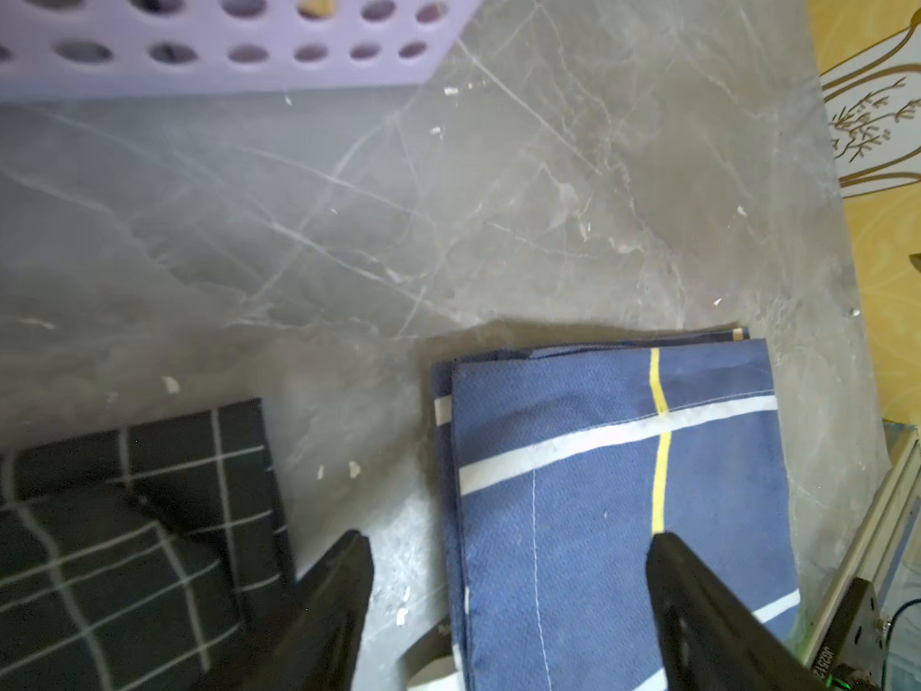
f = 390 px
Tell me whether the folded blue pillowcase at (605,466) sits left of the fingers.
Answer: No.
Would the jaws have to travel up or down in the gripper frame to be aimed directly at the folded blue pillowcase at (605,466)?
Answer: Down.
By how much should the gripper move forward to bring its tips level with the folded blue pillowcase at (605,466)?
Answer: 2.3 in.
